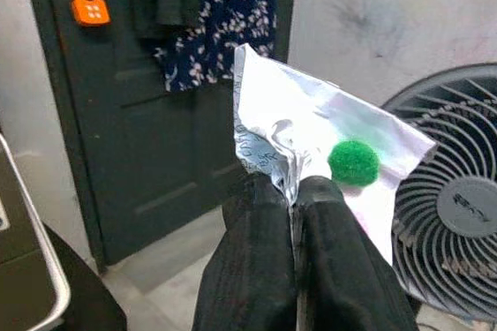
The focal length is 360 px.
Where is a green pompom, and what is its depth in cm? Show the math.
Pixel: (352, 161)
Endpoints: (328, 157), (379, 167)
Apparent size = sqrt((379 - 328)**2 + (167 - 157)**2) = 52 px
Real size ~ 2.0 cm
Depth = focal length * real size / apparent size = 360 * 2.0 / 52 = 13.8 cm
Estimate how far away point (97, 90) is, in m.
0.862
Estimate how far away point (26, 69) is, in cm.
74.8
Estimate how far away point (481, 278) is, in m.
0.380
